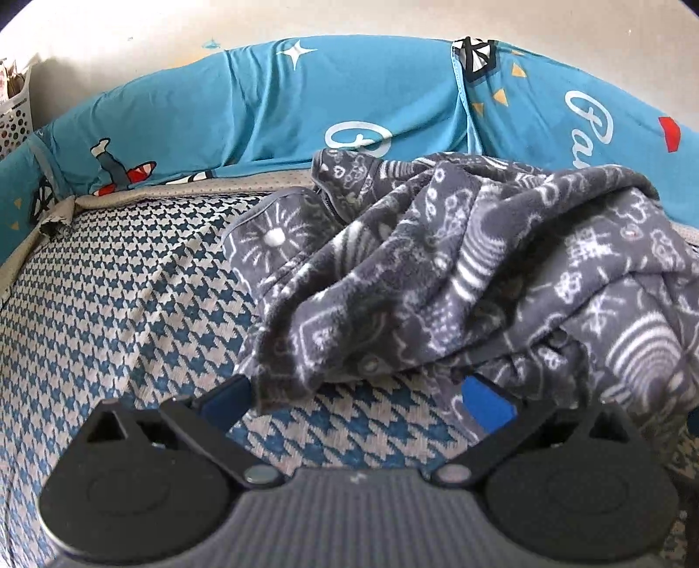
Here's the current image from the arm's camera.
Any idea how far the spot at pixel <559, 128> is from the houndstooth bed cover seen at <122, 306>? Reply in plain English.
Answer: Straight-line distance, the spot at pixel <559, 128> to the houndstooth bed cover seen at <122, 306>: 0.509 m.
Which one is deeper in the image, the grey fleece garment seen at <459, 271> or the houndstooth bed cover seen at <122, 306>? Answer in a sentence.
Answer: Comparing the grey fleece garment seen at <459, 271> and the houndstooth bed cover seen at <122, 306>, the more distant object is the houndstooth bed cover.
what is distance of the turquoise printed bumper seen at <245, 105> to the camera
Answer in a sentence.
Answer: Along the camera's viewing axis, the turquoise printed bumper seen at <245, 105> is 0.321 m out.
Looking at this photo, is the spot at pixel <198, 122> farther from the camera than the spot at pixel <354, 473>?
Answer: yep
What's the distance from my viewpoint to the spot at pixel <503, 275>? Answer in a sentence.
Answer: From the viewpoint of this photo, the spot at pixel <503, 275> is 0.151 m away.
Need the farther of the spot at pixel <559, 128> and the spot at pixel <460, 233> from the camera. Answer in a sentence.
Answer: Measured from the camera, the farther of the spot at pixel <559, 128> and the spot at pixel <460, 233> is the spot at pixel <559, 128>.
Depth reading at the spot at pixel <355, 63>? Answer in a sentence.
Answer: The spot at pixel <355, 63> sits 0.292 m from the camera.
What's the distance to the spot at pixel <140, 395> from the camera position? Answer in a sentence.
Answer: The camera sees the spot at pixel <140, 395> at a depth of 0.196 m.
